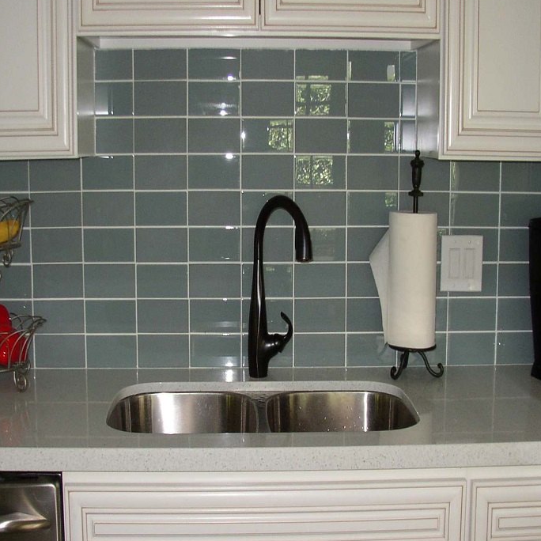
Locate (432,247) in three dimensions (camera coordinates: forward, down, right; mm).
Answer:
(2008, -55, 386)

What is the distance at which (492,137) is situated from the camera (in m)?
1.89

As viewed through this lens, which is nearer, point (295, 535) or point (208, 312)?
point (295, 535)

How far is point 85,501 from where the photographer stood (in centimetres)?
160

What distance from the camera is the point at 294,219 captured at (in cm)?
201

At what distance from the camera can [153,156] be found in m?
2.14

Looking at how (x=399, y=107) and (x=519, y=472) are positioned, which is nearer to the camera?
(x=519, y=472)

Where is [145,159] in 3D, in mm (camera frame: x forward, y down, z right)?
(2137, -283, -320)

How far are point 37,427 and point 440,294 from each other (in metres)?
1.09

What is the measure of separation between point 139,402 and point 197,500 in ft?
1.57

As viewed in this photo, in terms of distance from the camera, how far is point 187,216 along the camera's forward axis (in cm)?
215

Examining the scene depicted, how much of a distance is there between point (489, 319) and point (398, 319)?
33 cm

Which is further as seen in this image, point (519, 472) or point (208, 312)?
point (208, 312)

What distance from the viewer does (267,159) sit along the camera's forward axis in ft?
7.03

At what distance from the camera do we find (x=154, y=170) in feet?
7.02

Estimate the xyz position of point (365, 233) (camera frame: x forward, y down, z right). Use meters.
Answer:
(2.18, -0.10, 0.25)

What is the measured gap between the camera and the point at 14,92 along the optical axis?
183 centimetres

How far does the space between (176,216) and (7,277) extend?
468 millimetres

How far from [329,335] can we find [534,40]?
0.86 meters

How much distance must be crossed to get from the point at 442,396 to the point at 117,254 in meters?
0.89

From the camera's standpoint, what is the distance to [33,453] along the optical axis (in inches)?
62.3
